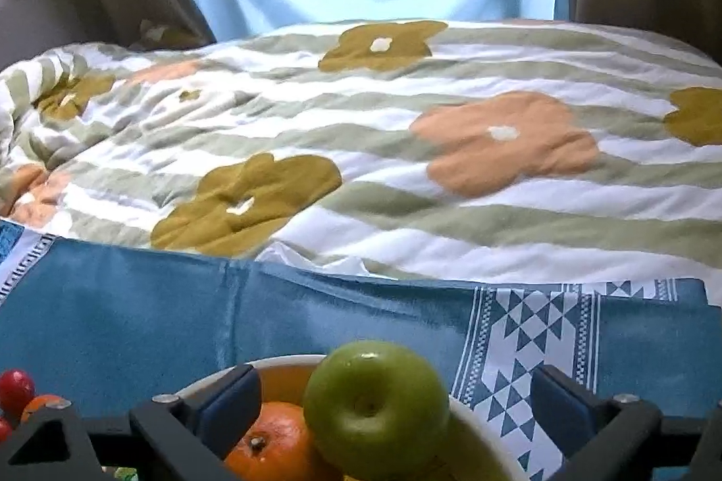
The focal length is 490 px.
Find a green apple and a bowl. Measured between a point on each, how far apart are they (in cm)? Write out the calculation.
Green apple: at (376, 402), depth: about 15.7 cm
Bowl: at (475, 458), depth: about 17.7 cm
Difference in the image plane: about 4.8 cm
Depth difference = 17.7 - 15.7 = 2.0 cm
Distance = sqrt(difference in the image plane^2 + depth difference^2) = sqrt(4.8^2 + 2.0^2) = 5.2 cm
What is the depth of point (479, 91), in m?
0.822
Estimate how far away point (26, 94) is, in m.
0.930
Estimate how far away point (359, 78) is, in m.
0.937
